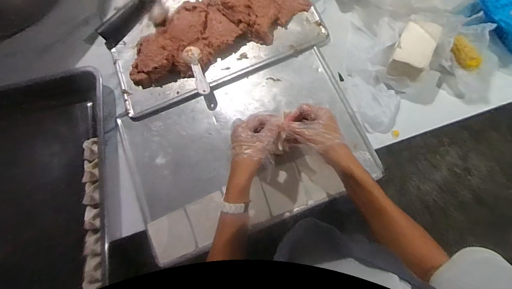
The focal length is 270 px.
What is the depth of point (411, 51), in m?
0.45
